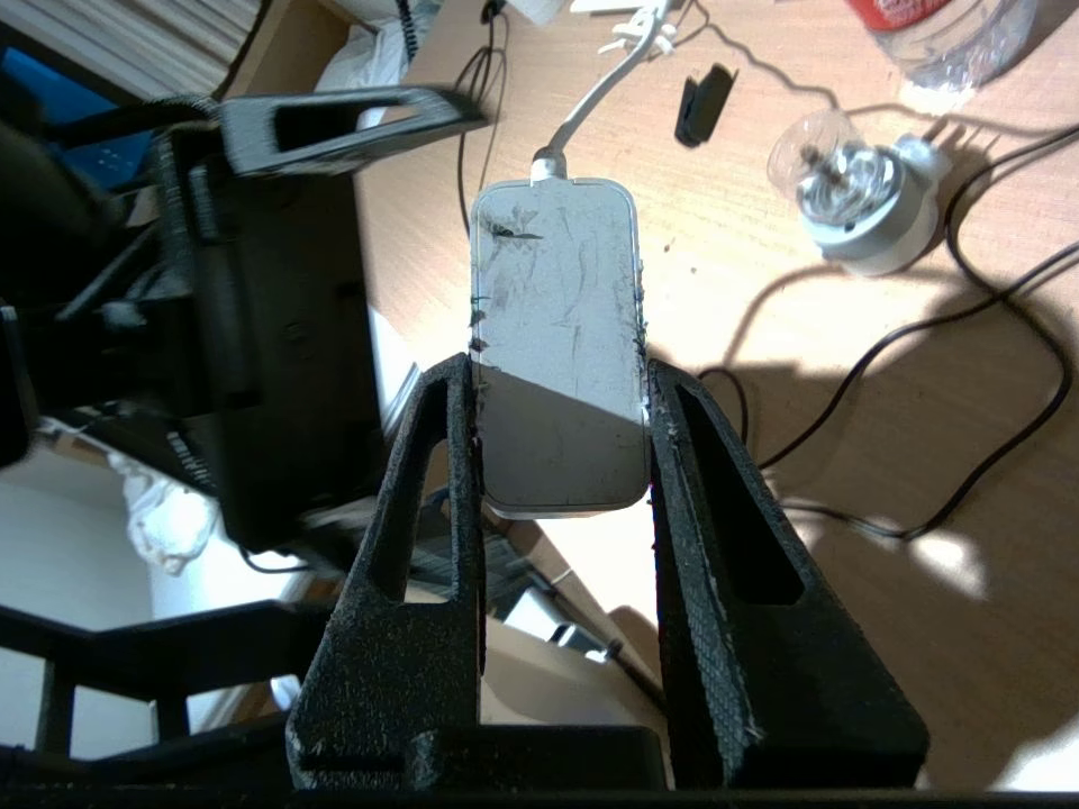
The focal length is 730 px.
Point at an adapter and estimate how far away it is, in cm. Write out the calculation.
Position in the image: (561, 338)
Endpoints: (549, 176), (565, 515)
Size in the image = √((565 - 549)² + (515 - 176)²) = 339 px
True size ≈ 5.5 cm
Distance = focal length · true size / size in the image = 730 · 5.5 / 339 = 11.8 cm
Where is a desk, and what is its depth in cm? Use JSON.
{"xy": [1014, 538], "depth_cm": 30.0}
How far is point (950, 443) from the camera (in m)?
0.333
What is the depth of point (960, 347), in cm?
34.5
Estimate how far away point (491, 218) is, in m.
0.117
